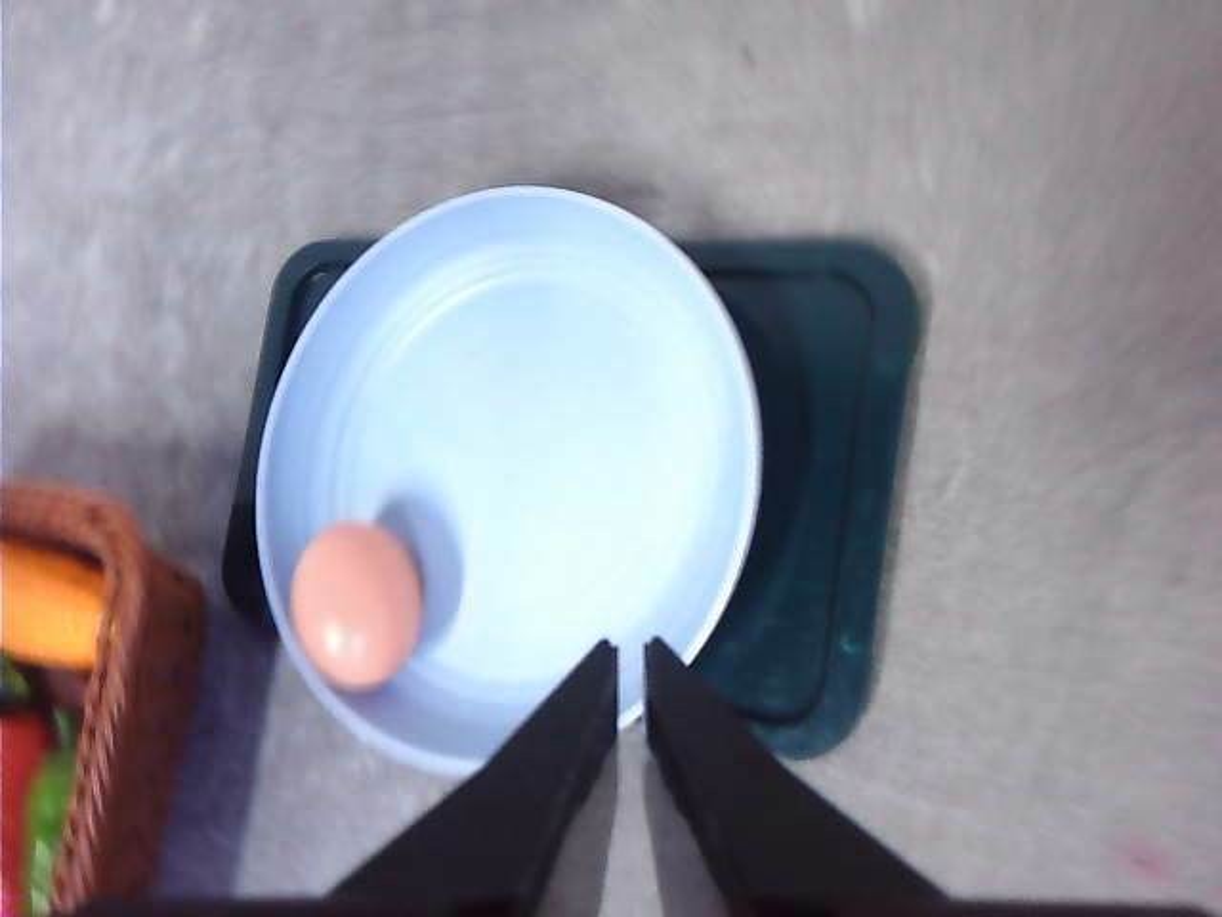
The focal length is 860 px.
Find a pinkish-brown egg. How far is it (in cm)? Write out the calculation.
Position in the image: (354, 600)
Edge pixels: (356, 522), (356, 688)
Span in pixels = 688 - 522 = 166 px
Actual span: about 5.6 cm
Distance = focal length * actual span / span in pixels = 860 * 5.6 / 166 = 29.0 cm
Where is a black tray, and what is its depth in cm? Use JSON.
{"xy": [825, 310], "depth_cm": 27.8}
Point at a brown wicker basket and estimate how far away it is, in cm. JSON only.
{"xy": [149, 639], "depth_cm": 33.3}
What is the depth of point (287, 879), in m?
0.340
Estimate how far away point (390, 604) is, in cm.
29.0
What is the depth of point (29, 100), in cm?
48.0
